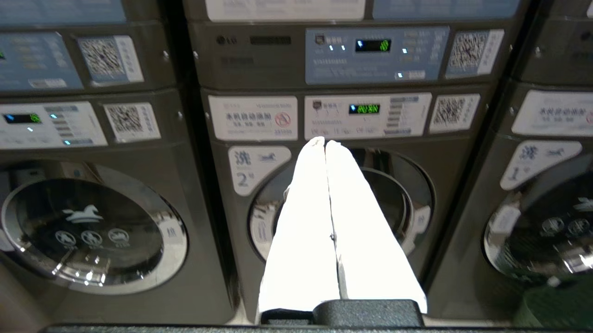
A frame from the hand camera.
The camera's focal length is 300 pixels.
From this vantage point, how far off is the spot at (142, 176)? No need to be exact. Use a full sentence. The distance from the camera to the spot at (142, 176) is 29 inches.
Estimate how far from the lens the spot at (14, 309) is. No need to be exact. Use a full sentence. The estimated depth of the spot at (14, 309) from the camera is 43 inches.
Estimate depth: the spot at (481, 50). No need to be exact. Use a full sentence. The camera's distance to the spot at (481, 50) comes out to 24 inches.
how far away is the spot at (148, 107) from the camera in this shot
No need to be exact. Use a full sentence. Relative to the camera, the spot at (148, 107) sits at a depth of 25 inches.
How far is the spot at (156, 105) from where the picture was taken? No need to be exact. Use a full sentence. From the look of it, the spot at (156, 105) is 25 inches from the camera.
